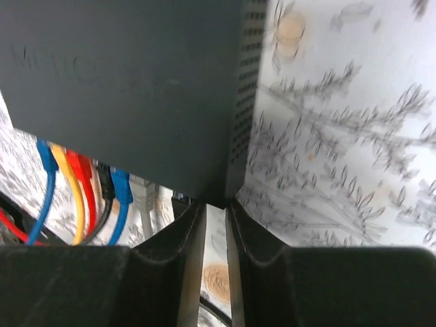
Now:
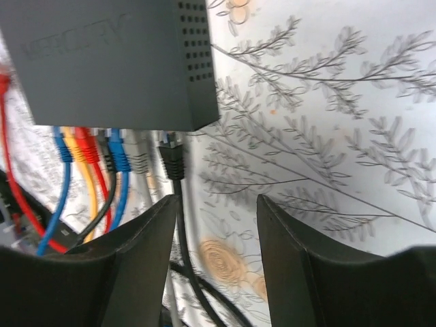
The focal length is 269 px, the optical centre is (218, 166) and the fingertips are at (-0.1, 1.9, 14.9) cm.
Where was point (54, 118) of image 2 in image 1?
[43, 134]
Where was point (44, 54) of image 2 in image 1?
[40, 67]
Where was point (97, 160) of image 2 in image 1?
[89, 178]
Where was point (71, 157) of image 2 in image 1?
[57, 168]
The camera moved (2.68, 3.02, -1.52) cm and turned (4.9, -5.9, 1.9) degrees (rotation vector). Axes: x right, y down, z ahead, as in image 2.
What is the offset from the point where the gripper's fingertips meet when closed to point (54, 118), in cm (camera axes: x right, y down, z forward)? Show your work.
Match in image 1: (43, 134)
Lens distortion: small
Without the rotation = (43, 134) rotated by (-4.9, 5.9, -1.9) degrees = (80, 163)
Parallax in y = 163 − 118 = 45 px
Pixels from centre = 163 − 166 = -3 px
Depth = (focal length × move down − pixels from centre × move ahead) ÷ parallax = (269 × 3.02 − (-3) × (-1.52)) ÷ 45 = (812.38 − 4.56) ÷ 45 = 807.82 ÷ 45 = 18.0 cm
Right of the camera ≈ -11.2 cm
Down from the camera ≈ -3.2 cm
From the fingertips = (right, down, depth) − fingertips = (-11.2, -3.2, 18.0) − (-0.1, 1.9, 14.9) = (-11.1, -5.1, 3.1) cm
Between the fingers? no
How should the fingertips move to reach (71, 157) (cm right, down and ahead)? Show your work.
Match in image 1: (57, 168)
Lens distortion: small
Without the rotation = (57, 168) rotated by (-4.9, 5.9, -1.9) degrees = (92, 195)
Parallax in y = 195 − 157 = 38 px
Pixels from centre = 195 − 166 = 29 px
Depth = (focal length × move down − pixels from centre × move ahead) ÷ parallax = (269 × 3.02 − 29 × (-1.52)) ÷ 38 = (812.38 − (-44.08)) ÷ 38 = 856.46 ÷ 38 = 22.5 cm
Right of the camera = (x − centre x) × depth ÷ focal length = (71 − 218) × 22.5 ÷ 269 = -12.3 cm
Down from the camera = (y − centre y) × depth ÷ focal length = (157 − 166) × 22.5 ÷ 269 = -0.8 cm
From the fingertips = (right, down, depth) − fingertips = (-12.3, -0.8, 22.5) − (-0.1, 1.9, 14.9) = (-12.2, -2.7, 7.6) cm
Between the fingers? no
